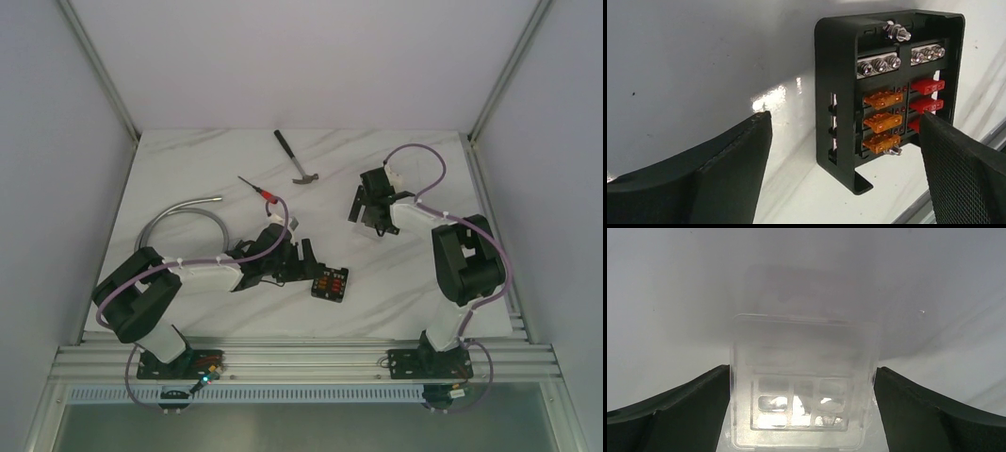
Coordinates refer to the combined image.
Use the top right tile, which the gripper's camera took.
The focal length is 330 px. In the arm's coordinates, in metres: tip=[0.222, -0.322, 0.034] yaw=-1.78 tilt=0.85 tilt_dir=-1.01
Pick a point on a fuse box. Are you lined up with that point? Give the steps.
Fuse box: at (888, 97)
Spot straight below the gripper: (806, 95)
Gap right in the picture ~ 0.027 m
Gap up in the picture ~ 0.002 m
Picture right, in the arm's axes = (cos(yaw), sin(yaw)) = (cos(-1.78), sin(-1.78)) = (-0.208, -0.978)
Picture up, in the arm's axes = (-sin(yaw), cos(yaw)) = (0.978, -0.208)
Move = gap right * picture right + gap up * picture up = 0.027 * (-0.208, -0.978) + 0.002 * (0.978, -0.208) = (-0.004, -0.027) m
Target = tip + move = (0.222, -0.322) + (-0.004, -0.027) = (0.218, -0.349) m
Distance to move = sqrt((-0.004)**2 + (-0.027)**2) = 0.027 m
Lined up (within 0.02 m)? 0.027 >= 0.02, so no
